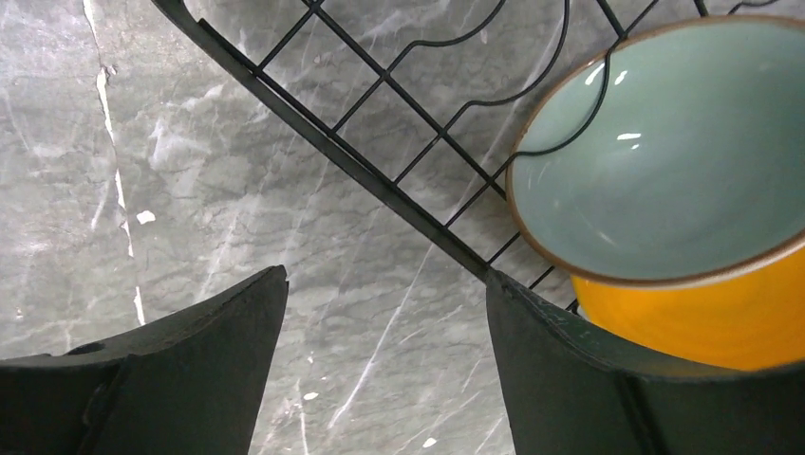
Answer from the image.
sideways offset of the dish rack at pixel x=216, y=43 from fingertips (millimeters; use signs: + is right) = -70
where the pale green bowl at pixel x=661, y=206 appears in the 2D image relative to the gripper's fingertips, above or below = above
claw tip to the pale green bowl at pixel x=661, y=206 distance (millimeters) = 120
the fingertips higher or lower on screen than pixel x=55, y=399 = higher
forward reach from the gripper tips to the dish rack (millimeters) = 81
